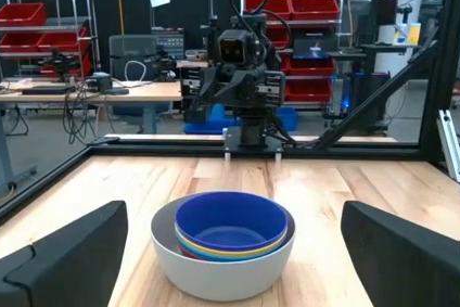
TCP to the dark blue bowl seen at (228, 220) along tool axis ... 290 millimetres
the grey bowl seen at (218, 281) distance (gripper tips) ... 236 millimetres
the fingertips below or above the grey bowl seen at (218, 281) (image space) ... above
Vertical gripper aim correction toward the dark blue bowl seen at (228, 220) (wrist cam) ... down
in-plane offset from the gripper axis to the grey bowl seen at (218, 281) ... right by 1 millimetre / down by 163 millimetres
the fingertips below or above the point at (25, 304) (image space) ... above
